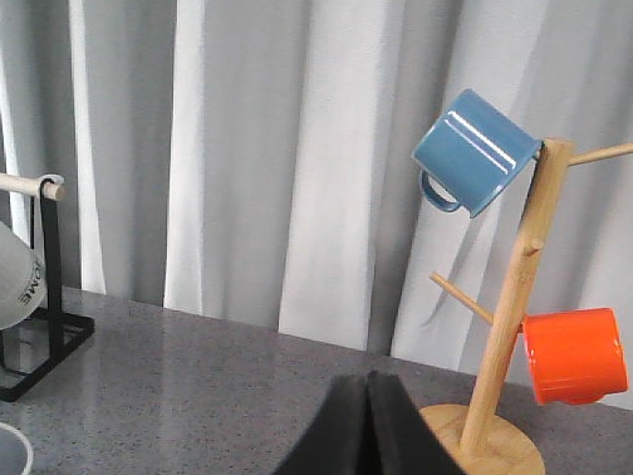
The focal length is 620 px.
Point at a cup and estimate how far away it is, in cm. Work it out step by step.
Pixel: (472, 150)
Endpoints: (430, 128), (504, 187)
Size in the image = √((504 − 430)² + (187 − 128)²) = 95 px
True size ≈ 6.6 cm
Depth = focal length × true size ÷ size in the image = 620 × 6.6 ÷ 95 = 43.1 cm
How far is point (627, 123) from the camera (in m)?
0.572
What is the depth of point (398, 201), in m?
0.655
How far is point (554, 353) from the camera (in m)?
0.473
